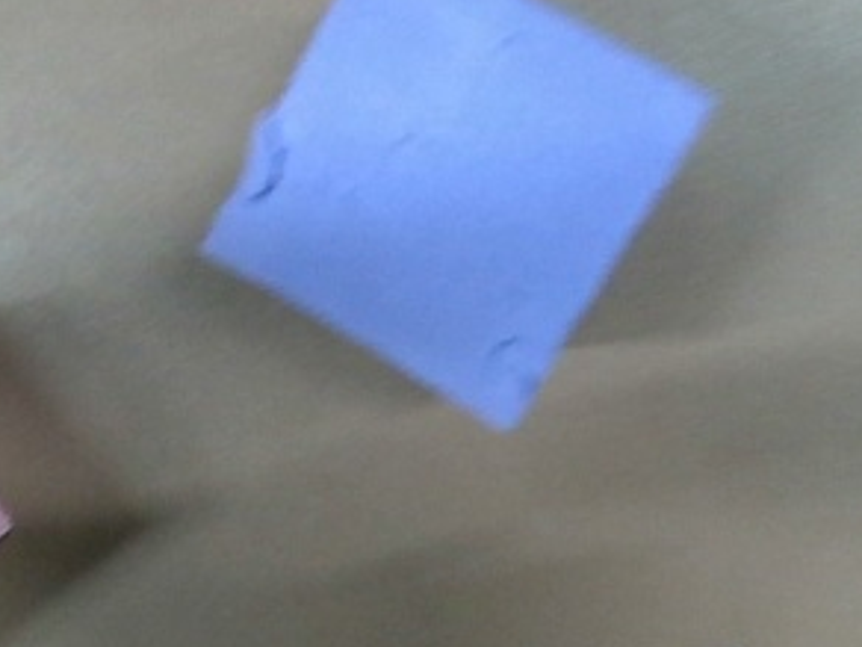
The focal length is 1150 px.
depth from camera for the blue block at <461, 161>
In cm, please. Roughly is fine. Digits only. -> 18
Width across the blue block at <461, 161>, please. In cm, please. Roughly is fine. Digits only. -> 6
